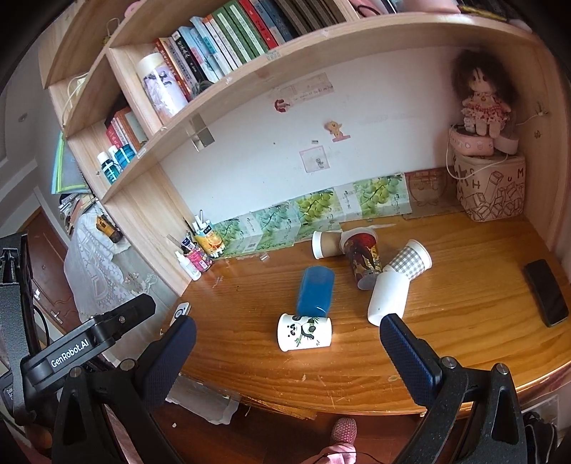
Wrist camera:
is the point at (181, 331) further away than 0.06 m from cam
yes

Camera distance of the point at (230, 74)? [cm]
Roughly 22.2 cm.

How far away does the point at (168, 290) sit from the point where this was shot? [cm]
78.3 cm.

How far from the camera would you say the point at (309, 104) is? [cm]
It's 47.5 cm away.

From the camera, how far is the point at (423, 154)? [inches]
About 18.6 in.

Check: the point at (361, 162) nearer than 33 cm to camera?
no

